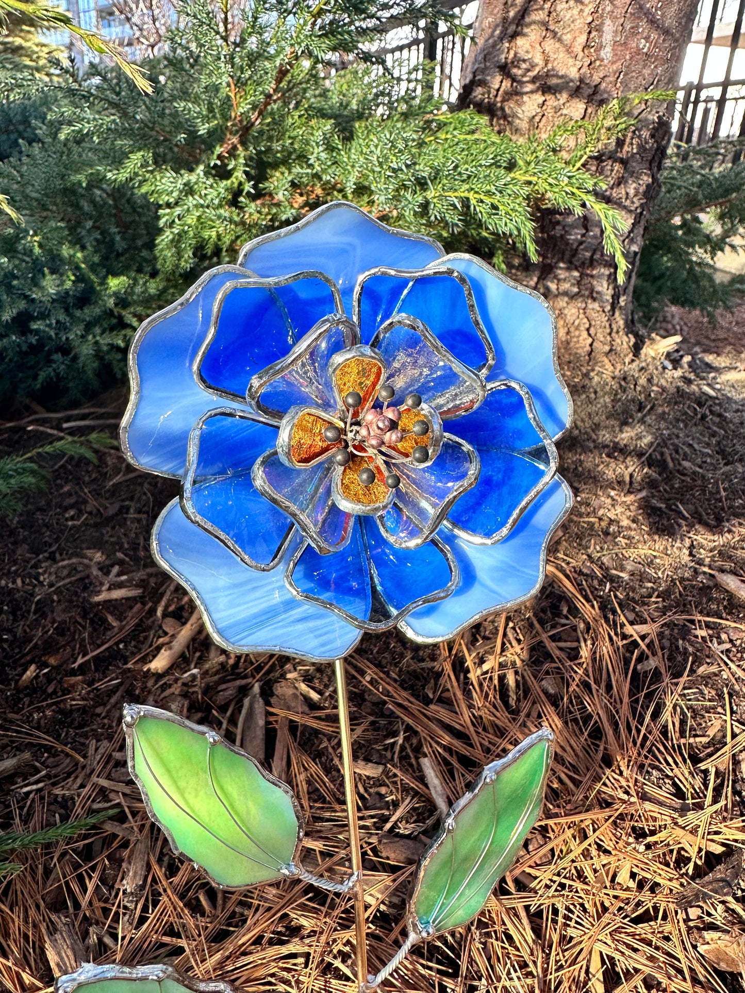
Q: is the wood chip at pixel (252, 724) closer than 70 centimetres to the camera
Answer yes or no.
A: yes
Q: Can you tell how far the stained glass flower at pixel (352, 437) is from the camera, in cm? A rough figure will do. Just the number.
A: 41
Q: Can you tell how far the spot at (537, 466) is from the camera, in cm? A rough figure will do. Just the number.
A: 43
Q: What's the range from the camera to the green glass leaf at pixel (481, 838), in cm? A rough figure will do. Just the number.
A: 44
Q: Find the distance between the light blue outer petal at pixel (245, 597) and the camera. Give it in cm. A rough figure will do. Just the number.
A: 43
